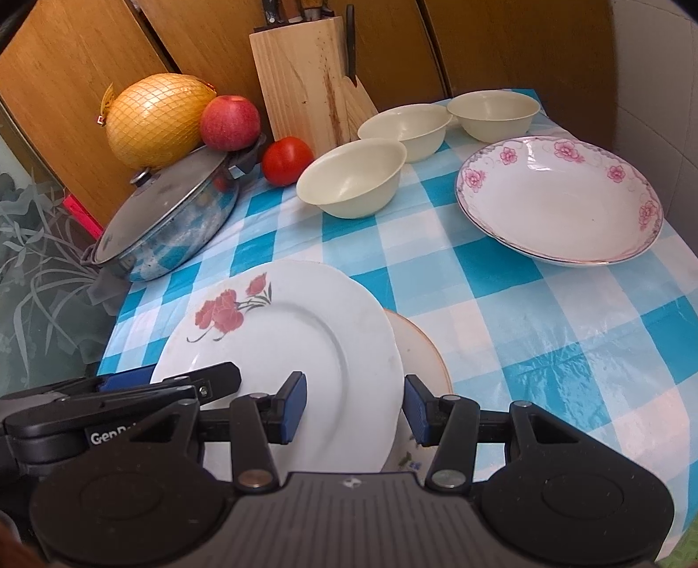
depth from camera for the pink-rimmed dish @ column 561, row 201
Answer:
Around 0.247 m
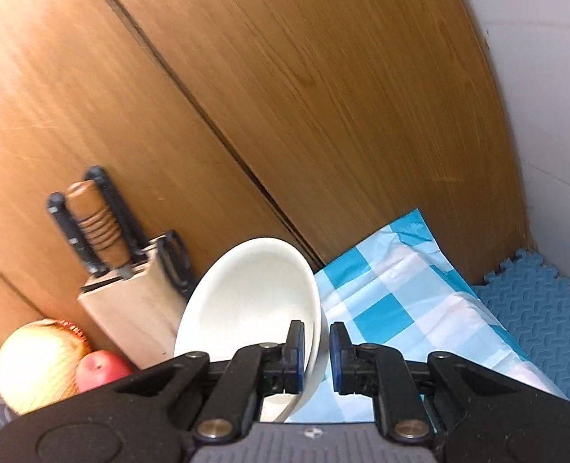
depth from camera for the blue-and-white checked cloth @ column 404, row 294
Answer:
Around 0.358 m
